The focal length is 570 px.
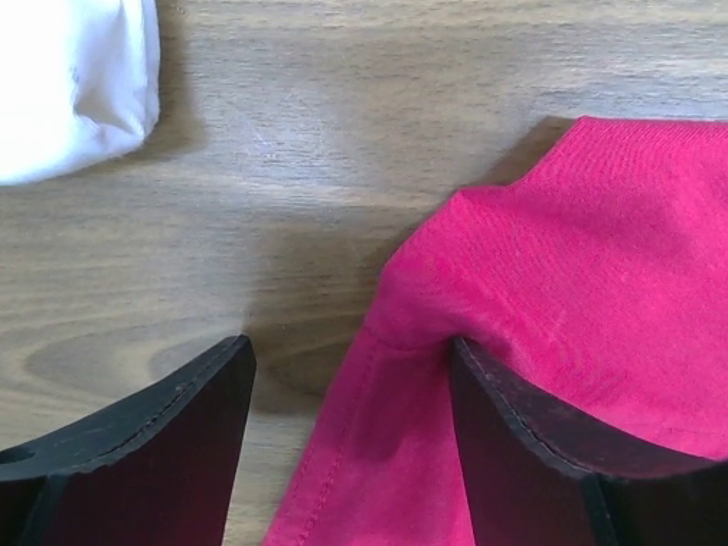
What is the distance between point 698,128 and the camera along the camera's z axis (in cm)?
13.3

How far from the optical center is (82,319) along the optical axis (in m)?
0.155

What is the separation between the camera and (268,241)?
147 mm

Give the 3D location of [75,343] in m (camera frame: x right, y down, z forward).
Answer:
(-0.080, 0.020, 0.156)

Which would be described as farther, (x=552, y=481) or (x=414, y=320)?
(x=414, y=320)

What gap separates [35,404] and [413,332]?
4.37 inches

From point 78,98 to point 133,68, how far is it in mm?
18

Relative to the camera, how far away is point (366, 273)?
148 mm

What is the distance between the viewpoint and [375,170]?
0.141 m

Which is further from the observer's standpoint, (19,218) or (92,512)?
(19,218)

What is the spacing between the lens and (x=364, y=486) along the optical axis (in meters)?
0.160

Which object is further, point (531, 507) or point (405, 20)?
point (405, 20)

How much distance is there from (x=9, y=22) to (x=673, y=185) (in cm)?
14.9

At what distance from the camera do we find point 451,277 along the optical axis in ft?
0.466

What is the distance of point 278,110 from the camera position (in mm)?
139

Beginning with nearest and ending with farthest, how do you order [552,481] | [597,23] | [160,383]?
1. [552,481]
2. [160,383]
3. [597,23]

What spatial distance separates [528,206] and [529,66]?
0.033 metres

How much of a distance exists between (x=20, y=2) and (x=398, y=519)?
0.509ft

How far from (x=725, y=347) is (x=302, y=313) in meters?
0.112

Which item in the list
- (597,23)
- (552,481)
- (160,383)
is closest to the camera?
(552,481)

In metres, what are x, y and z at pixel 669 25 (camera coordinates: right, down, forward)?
(0.071, -0.058, 0.130)

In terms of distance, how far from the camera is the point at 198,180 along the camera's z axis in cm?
14.4

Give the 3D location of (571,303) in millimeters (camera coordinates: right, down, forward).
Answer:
(54, 8, 145)
